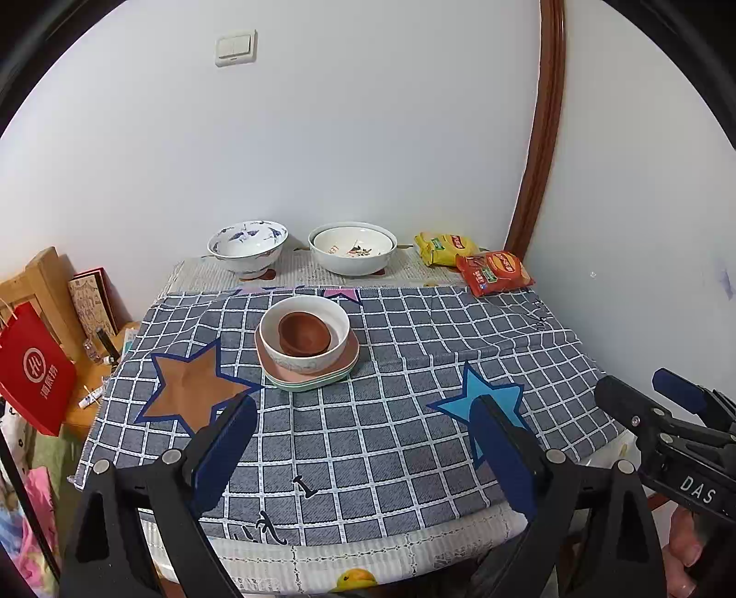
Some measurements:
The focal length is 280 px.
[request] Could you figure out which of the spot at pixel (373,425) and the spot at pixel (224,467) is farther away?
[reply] The spot at pixel (373,425).
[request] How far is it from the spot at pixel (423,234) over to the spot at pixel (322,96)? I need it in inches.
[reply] Approximately 16.7 inches.
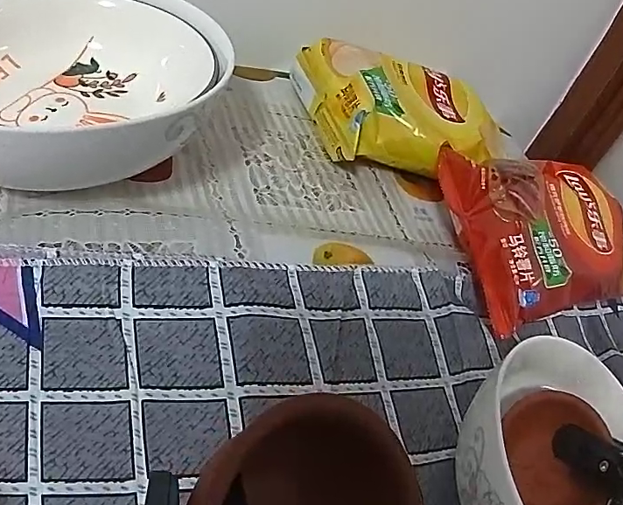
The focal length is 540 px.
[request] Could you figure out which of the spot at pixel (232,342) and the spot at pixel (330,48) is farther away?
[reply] The spot at pixel (330,48).
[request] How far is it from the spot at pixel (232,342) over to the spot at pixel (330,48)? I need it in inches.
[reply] Approximately 9.7 inches.
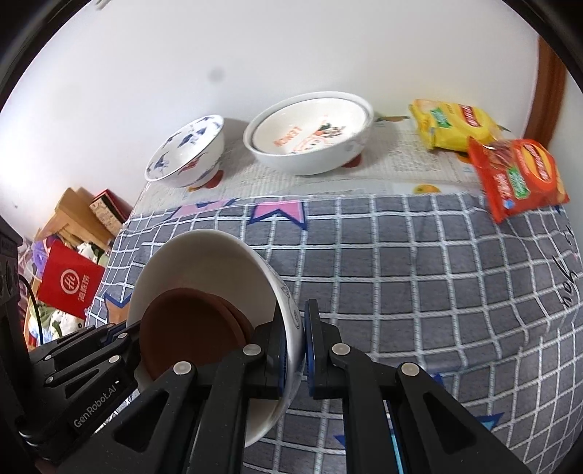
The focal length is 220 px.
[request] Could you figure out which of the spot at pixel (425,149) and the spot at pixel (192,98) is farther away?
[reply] The spot at pixel (192,98).
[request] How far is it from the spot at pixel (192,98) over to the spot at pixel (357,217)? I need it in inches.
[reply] Approximately 15.9 inches.
